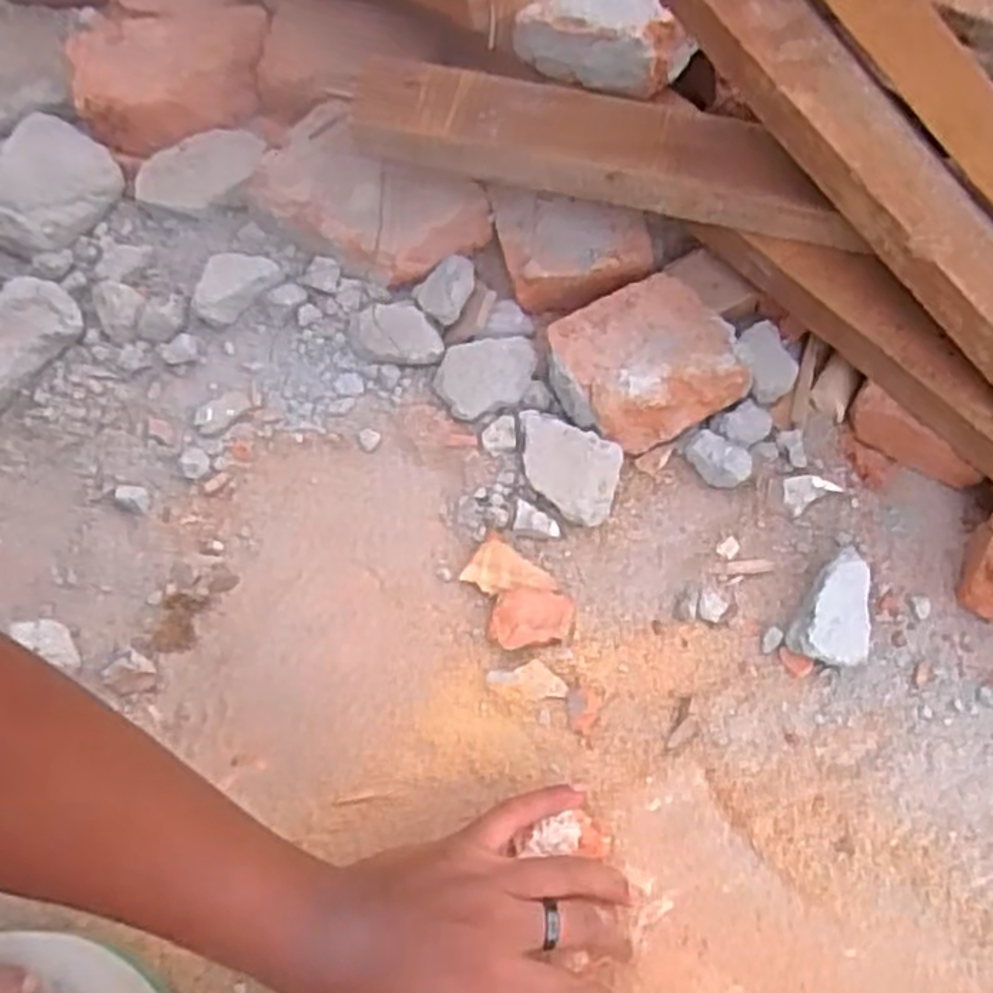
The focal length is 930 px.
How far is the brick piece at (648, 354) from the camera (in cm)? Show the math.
Opposite edges: (561, 407), (728, 323)
True size ≈ 12.7 cm
Size in pixels = sqrt((728 - 561)^2 + (407 - 323)^2) = 187 px
Distance = focal length * true size / size in pixels = 930 * 12.7 / 187 = 63.2 cm
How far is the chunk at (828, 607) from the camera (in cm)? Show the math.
Opposite edges: (845, 547), (844, 668)
True size ≈ 7.5 cm
Size in pixels = sqrt((845 - 844)^2 + (668 - 547)^2) = 121 px
Distance = focal length * true size / size in pixels = 930 * 7.5 / 121 = 57.6 cm
